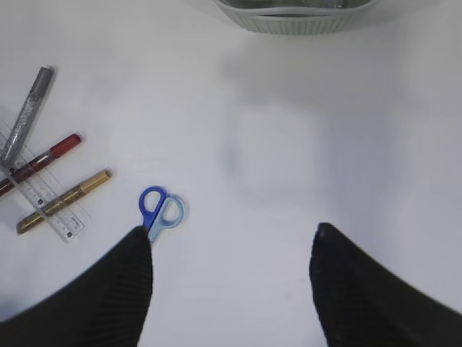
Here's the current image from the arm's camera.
**Question:** On which side of the gold glitter glue pen near (x=94, y=182), right or left as the camera sees it, should a brace go so it doesn't tip when the gripper pulls it sideways?
**Answer:** right

**Question:** Working right-to-left across the frame, which of the blue scissors near (x=154, y=220) and the silver glitter glue pen near (x=15, y=142) gets handled last, the silver glitter glue pen near (x=15, y=142) or the blue scissors near (x=154, y=220)?
**Answer:** the silver glitter glue pen

**Question:** From which side of the photo should a sideways-moving cover start so that the silver glitter glue pen near (x=15, y=142) stays visible longer than the blue scissors near (x=154, y=220), left or right?
**Answer:** right

**Question:** Suppose a camera move to centre the red glitter glue pen near (x=26, y=171) is too small. Which side of centre will the red glitter glue pen near (x=26, y=171) still be on, left or right?
**Answer:** left

**Question:** To slide the red glitter glue pen near (x=26, y=171) to the nearest side edge of the photo, which way should it move, left or right?
**Answer:** left

